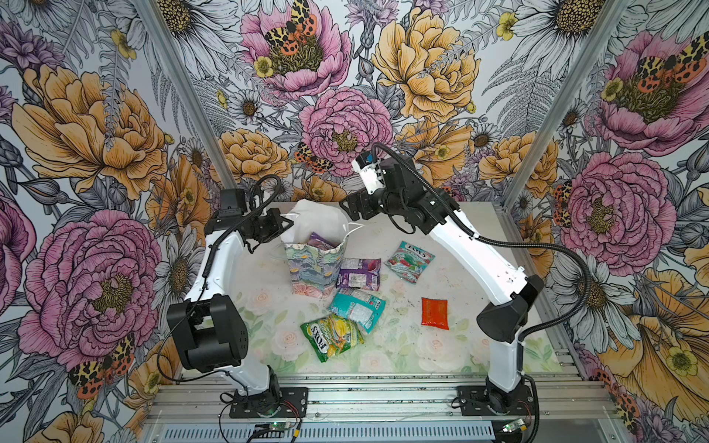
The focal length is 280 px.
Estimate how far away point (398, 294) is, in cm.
96.4
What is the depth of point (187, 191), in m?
0.91
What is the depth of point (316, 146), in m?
1.06
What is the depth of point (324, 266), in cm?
81.8
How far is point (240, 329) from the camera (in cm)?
48.1
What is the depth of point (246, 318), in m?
0.91
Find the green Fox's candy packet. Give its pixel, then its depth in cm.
(334, 332), 84.5 cm
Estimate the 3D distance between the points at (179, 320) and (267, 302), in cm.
52.3
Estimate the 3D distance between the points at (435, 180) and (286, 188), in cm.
64.0
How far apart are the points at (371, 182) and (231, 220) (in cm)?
32.1
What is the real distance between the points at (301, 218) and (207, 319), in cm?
46.5
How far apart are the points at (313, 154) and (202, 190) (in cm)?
41.5
